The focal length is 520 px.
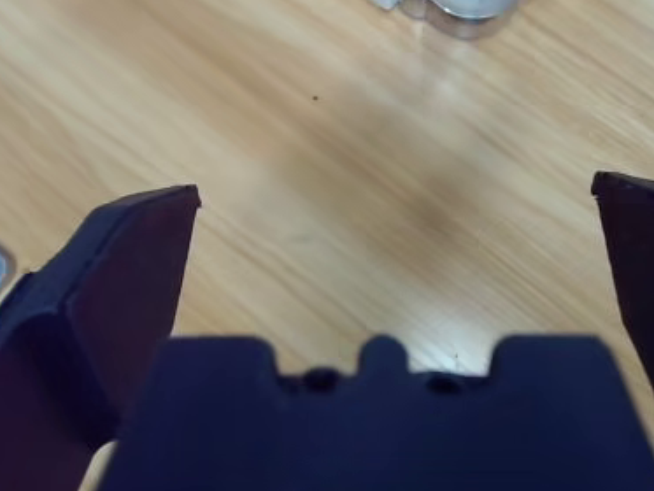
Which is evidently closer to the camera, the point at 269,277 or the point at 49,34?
the point at 269,277

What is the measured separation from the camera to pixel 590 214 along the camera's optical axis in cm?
30.3

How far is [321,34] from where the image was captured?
0.334 meters

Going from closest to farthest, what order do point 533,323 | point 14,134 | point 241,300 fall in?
point 533,323
point 241,300
point 14,134

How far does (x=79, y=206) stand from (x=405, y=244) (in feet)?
0.674

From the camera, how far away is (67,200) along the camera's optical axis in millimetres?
344

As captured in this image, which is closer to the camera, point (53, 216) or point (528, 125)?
point (528, 125)

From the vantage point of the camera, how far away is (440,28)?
0.321 metres

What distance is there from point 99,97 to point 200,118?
6.9 centimetres

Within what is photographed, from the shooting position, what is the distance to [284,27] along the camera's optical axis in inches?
13.30

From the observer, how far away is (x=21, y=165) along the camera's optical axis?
0.350 meters

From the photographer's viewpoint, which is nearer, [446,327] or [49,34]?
[446,327]

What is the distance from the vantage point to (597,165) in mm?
305

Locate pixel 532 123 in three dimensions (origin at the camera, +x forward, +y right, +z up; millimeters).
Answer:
(312, 128, 76)

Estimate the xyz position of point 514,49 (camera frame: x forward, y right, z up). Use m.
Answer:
(0.318, 0.120, 0.126)

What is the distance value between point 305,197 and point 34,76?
19.8 centimetres

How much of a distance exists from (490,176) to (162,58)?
225 mm

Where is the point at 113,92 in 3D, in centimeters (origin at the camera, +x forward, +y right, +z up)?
(34.7, -13.8, 10.0)

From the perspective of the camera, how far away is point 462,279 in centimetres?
30.9

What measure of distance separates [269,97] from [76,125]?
12.5 centimetres

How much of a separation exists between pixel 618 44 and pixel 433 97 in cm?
12.3

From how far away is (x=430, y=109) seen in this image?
321 millimetres

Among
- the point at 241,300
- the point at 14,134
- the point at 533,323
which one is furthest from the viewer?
the point at 14,134
